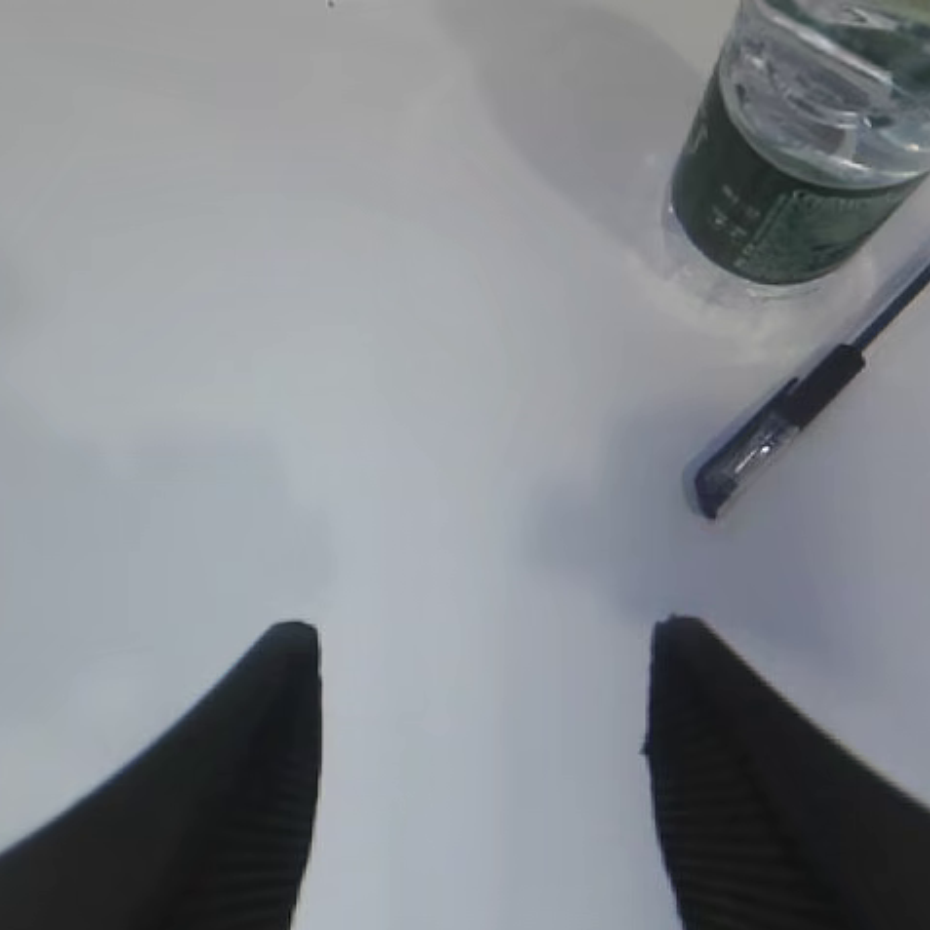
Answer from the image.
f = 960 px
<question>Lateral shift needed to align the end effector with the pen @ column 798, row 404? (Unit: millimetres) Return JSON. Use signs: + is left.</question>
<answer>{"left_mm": -97}</answer>
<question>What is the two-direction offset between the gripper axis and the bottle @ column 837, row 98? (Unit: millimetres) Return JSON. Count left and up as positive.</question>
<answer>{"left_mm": -77, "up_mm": 66}</answer>
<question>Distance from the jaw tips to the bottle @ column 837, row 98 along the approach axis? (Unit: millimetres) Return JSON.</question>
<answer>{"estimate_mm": 121}</answer>
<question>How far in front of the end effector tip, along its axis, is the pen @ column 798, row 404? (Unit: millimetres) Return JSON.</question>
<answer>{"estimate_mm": 175}</answer>
